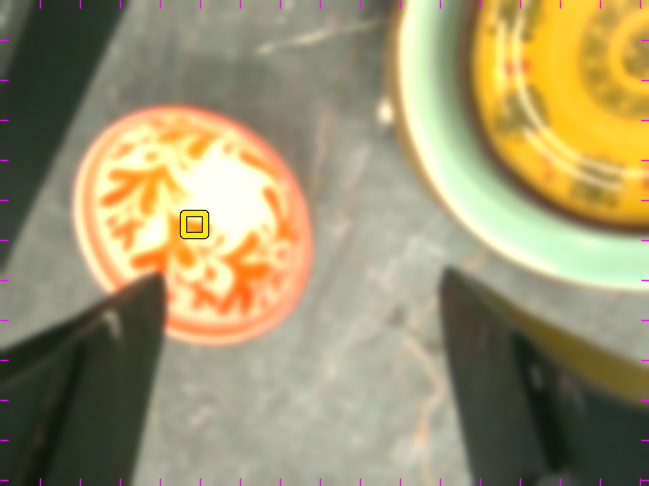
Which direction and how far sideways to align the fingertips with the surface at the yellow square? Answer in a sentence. For the fingers to line up with the surface at the yellow square, the hand should shift 0.060 metres to the left.
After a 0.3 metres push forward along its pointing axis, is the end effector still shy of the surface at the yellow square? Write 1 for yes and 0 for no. 0
